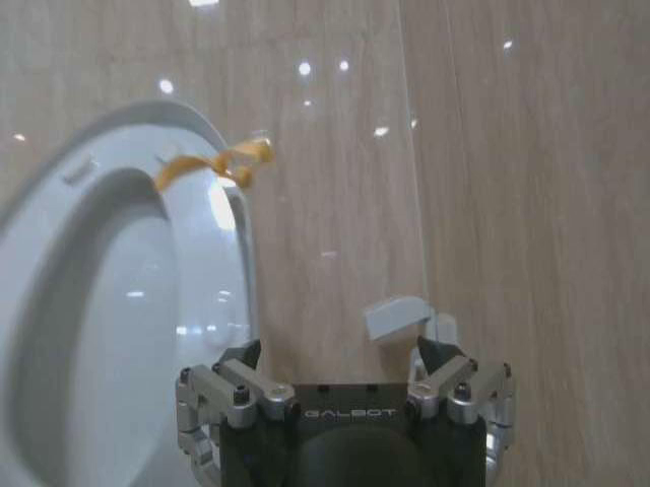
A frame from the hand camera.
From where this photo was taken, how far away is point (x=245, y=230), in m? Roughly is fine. 0.39 m
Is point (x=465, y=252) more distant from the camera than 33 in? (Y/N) N
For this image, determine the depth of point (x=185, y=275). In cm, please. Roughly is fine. 38 cm
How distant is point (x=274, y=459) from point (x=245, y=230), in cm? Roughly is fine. 31 cm
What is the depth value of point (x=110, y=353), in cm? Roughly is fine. 43 cm
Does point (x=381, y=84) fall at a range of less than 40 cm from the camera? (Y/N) N
